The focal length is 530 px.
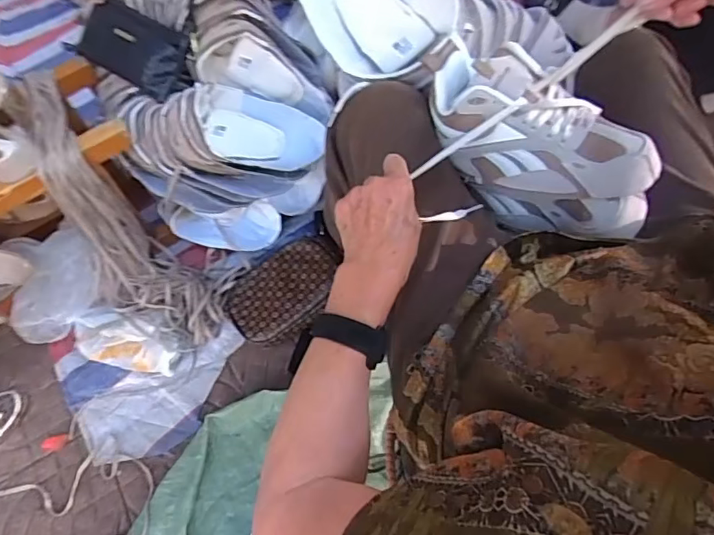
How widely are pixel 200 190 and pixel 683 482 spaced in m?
0.871

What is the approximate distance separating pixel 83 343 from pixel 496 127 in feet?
2.584

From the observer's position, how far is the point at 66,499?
87.0 cm

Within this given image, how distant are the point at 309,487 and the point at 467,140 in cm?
37.9

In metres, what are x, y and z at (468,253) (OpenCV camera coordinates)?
(0.114, -0.014, 0.537)

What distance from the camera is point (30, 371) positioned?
986 mm

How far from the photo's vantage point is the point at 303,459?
36.5cm

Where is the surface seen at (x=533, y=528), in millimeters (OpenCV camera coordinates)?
(62, 93, 186)

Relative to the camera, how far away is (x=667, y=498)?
16.8cm

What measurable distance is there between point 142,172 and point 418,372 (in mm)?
662

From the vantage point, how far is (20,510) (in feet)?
2.835

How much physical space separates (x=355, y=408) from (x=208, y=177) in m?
0.620

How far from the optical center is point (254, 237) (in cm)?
103.4

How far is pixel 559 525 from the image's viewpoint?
18.3 centimetres

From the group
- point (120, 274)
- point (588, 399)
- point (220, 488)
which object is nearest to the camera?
point (588, 399)

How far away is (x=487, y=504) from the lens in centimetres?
21.9

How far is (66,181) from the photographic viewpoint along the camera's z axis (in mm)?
815

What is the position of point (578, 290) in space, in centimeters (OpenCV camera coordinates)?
(14.7, 1.5, 34.9)

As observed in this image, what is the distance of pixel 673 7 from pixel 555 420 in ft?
1.369

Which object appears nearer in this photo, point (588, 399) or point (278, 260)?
point (588, 399)

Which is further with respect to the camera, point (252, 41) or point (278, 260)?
point (278, 260)

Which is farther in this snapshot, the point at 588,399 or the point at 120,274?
the point at 120,274

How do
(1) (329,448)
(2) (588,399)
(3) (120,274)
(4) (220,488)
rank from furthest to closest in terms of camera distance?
1. (3) (120,274)
2. (4) (220,488)
3. (1) (329,448)
4. (2) (588,399)
